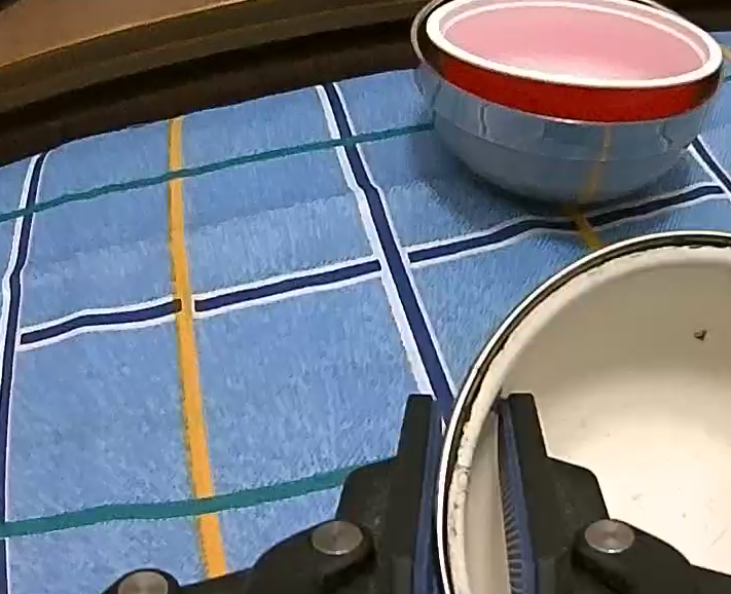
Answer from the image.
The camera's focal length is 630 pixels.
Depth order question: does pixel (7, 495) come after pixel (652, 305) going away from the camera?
yep
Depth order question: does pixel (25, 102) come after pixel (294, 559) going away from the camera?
yep
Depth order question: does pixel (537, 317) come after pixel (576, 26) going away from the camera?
nope
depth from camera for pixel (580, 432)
The camera sees pixel (580, 432) at a depth of 13.2 centimetres.
